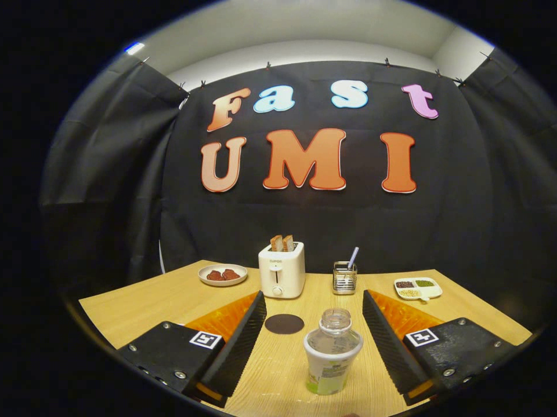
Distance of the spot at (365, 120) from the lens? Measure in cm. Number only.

65.4

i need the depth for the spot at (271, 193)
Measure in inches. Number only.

30.0

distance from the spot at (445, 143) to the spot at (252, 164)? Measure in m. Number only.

0.869

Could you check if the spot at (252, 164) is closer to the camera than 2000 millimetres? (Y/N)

Y

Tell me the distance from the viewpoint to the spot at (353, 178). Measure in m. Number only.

0.660

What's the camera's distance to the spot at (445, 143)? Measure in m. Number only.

0.539

